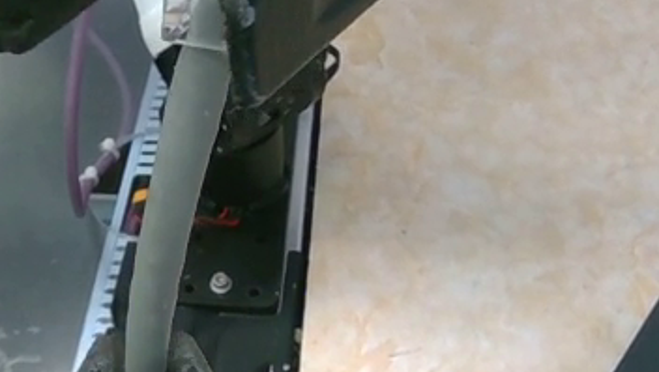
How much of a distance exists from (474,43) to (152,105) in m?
0.246

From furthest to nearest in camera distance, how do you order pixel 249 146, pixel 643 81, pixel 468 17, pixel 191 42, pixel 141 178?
1. pixel 468 17
2. pixel 643 81
3. pixel 141 178
4. pixel 249 146
5. pixel 191 42

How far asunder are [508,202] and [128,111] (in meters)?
0.278

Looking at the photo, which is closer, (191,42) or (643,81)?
(191,42)

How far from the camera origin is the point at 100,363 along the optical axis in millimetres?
119

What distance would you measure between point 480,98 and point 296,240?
0.583ft

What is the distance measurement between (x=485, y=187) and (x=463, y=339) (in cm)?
11.5

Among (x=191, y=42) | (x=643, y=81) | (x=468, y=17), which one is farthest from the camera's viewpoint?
(x=468, y=17)

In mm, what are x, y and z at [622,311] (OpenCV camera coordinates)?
(163, 73, 497)

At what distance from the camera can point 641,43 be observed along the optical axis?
0.641 meters

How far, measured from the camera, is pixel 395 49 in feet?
2.109

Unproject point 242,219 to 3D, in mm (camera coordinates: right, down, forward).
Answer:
(-58, 22, 525)

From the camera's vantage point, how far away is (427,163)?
1.871 feet

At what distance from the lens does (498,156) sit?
573 millimetres

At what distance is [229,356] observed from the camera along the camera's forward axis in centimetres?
47.1

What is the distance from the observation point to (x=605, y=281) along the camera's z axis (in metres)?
0.509

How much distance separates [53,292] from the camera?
49.7cm

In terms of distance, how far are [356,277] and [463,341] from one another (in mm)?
74

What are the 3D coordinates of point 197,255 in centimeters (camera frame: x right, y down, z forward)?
(-8.5, 4.4, 50.8)

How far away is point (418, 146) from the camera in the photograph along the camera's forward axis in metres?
0.579

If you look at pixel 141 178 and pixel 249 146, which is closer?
pixel 249 146

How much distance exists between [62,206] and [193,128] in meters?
0.481
